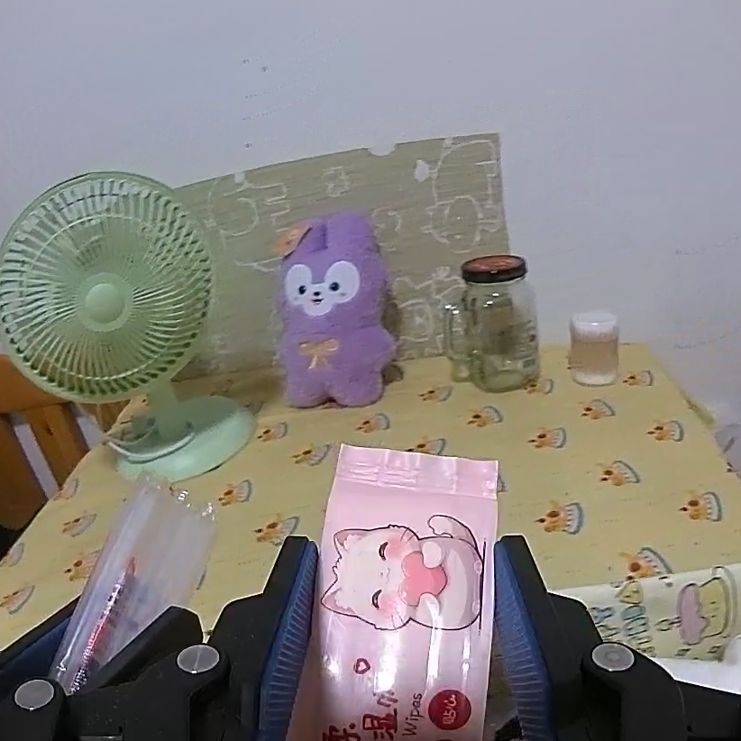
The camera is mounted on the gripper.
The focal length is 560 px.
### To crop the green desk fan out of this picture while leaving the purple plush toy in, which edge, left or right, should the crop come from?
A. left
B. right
A

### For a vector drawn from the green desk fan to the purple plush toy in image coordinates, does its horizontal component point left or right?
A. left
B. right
B

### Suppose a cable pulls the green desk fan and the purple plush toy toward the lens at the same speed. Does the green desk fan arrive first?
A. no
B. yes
B

